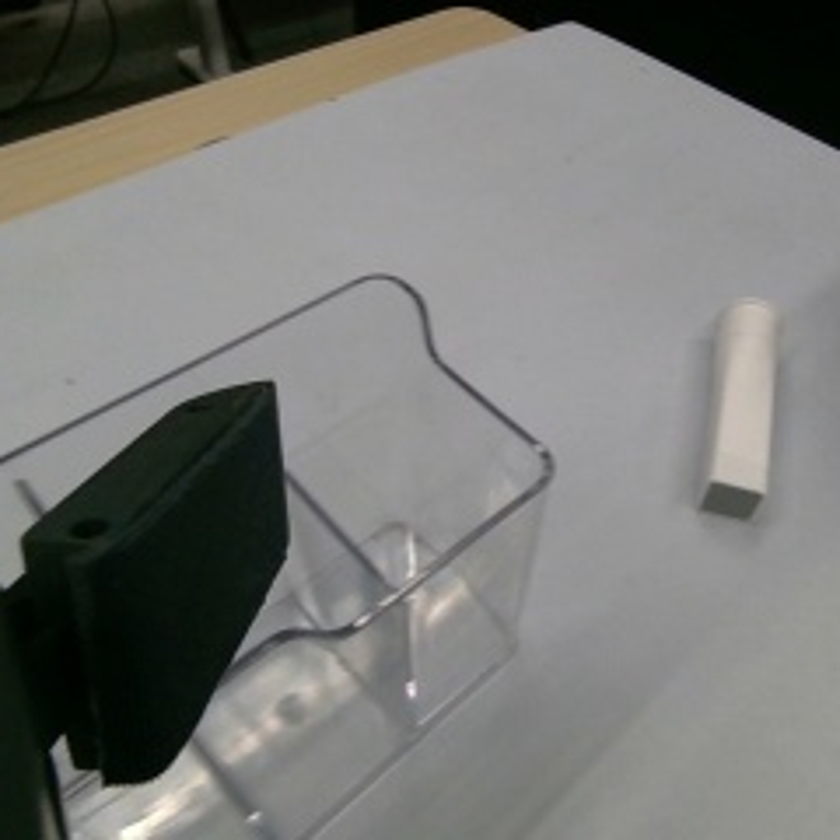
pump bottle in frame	Nope
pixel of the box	(x=365, y=579)
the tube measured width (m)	0.021
